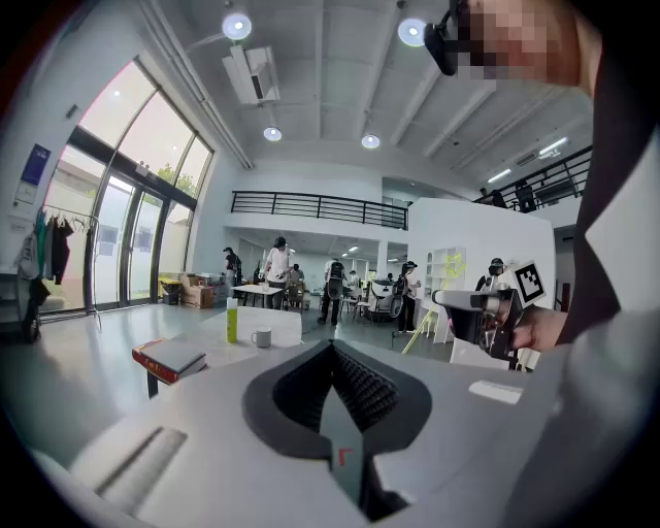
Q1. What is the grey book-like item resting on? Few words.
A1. A red book

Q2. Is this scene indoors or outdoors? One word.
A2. Indoors

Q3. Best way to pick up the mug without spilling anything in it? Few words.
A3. Grip its sides, keep it upright

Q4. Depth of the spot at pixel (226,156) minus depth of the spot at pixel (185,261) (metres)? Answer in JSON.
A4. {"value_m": 0.55}

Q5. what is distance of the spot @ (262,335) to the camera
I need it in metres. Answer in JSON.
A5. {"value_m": 0.72}

